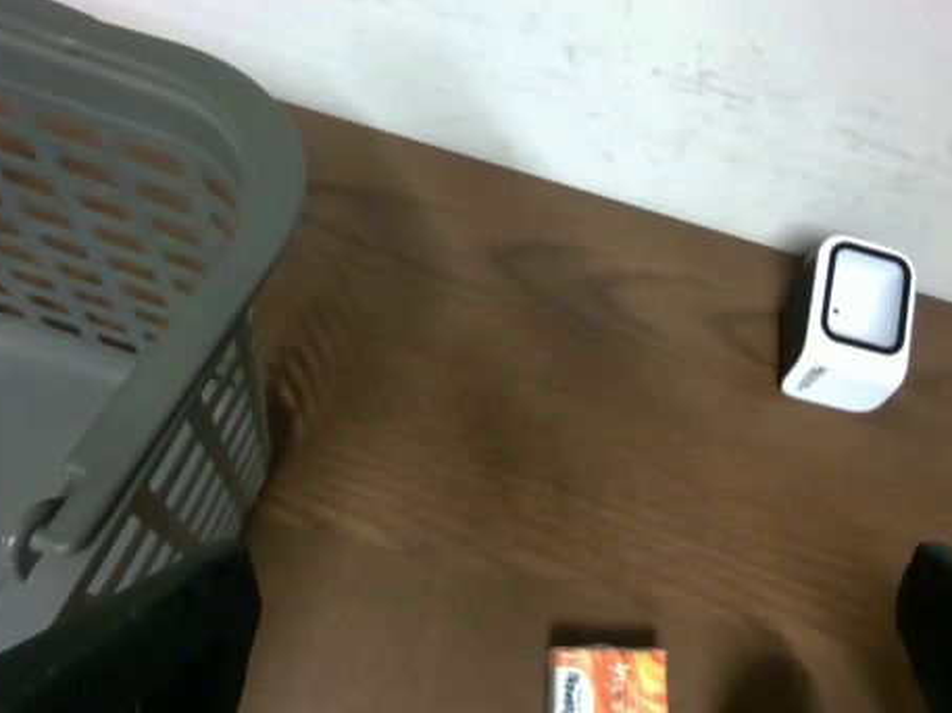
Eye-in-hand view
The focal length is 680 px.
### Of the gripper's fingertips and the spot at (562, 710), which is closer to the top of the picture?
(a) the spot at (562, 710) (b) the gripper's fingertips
b

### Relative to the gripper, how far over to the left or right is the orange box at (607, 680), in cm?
2.0 centimeters to the right

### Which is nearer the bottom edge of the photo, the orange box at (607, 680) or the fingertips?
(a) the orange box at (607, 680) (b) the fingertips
a

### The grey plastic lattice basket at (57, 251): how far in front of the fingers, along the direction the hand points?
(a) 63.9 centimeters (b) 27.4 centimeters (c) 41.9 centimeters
b

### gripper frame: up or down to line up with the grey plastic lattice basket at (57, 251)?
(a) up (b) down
b

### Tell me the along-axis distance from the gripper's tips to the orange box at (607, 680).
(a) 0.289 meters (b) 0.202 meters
b

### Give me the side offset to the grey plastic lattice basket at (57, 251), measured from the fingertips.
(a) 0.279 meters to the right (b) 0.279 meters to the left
b

